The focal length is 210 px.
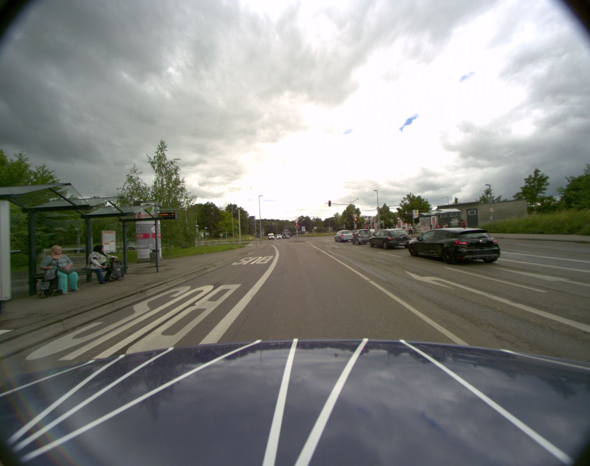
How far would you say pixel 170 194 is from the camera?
18.2 metres

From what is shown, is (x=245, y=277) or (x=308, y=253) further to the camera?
(x=308, y=253)

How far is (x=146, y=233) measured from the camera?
45.4 ft

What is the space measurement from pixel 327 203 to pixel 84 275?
102ft

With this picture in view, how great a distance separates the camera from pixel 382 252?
14.1 metres

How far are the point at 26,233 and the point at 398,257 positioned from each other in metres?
14.5

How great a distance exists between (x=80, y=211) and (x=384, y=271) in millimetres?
9843

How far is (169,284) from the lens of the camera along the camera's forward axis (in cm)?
702

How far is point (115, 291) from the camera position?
6.32 m

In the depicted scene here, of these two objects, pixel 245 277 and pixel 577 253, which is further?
pixel 577 253

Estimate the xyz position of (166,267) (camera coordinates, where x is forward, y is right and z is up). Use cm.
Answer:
(1133, -707, -175)

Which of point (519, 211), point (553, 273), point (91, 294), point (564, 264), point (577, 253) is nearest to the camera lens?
point (91, 294)

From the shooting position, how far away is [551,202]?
3061cm

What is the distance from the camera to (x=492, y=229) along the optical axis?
70.5ft

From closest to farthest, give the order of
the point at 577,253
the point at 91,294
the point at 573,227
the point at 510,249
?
the point at 91,294 < the point at 577,253 < the point at 510,249 < the point at 573,227

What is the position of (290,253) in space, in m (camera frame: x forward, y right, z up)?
(17.92, -0.52, -1.56)

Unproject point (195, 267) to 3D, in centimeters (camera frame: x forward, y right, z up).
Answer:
(1063, -514, -168)

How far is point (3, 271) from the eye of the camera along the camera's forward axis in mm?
4149

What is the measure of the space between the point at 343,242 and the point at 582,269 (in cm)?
2012

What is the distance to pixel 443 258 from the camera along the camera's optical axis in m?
8.43

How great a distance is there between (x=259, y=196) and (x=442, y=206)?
2670 cm

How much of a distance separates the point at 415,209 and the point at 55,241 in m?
48.5

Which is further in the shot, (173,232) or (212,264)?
(173,232)
